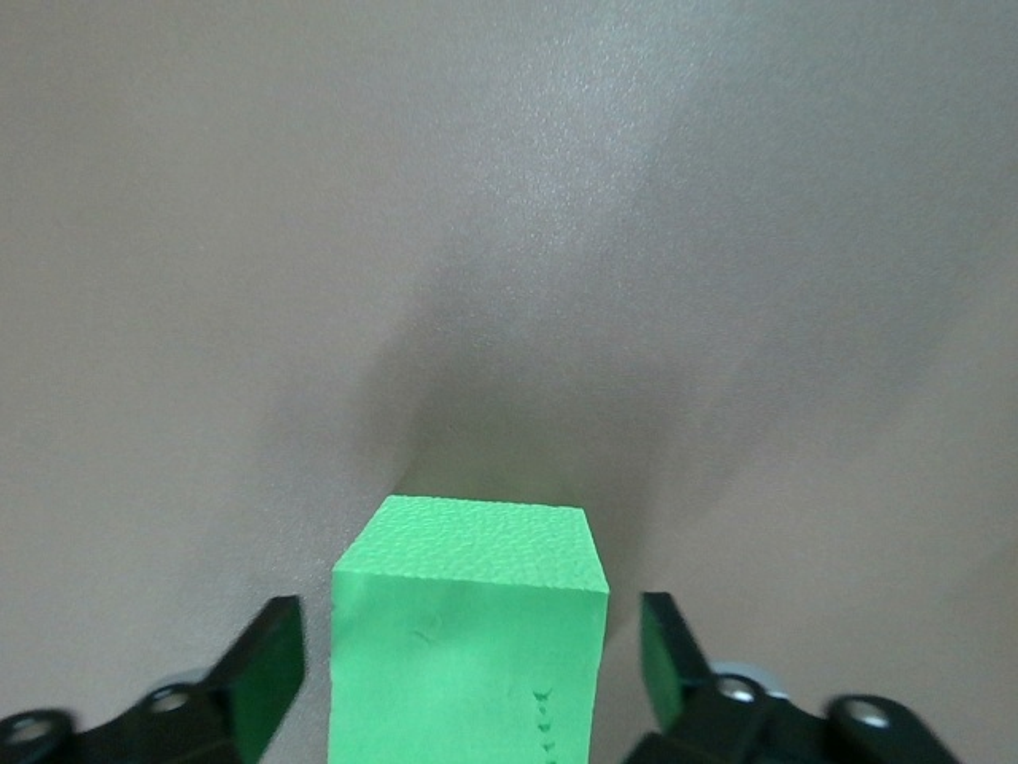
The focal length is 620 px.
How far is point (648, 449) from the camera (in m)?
0.18
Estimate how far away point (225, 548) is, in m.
0.19
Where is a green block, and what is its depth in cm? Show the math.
Pixel: (471, 604)
Edge pixels: (333, 629), (604, 635)
Span in the image = sqrt((604 - 333)^2 + (635 - 629)^2) = 271 px
Actual span ≈ 5.9 cm
Distance = focal length * actual span / span in the image = 620 * 5.9 / 271 = 13.5 cm
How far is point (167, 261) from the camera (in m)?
0.18
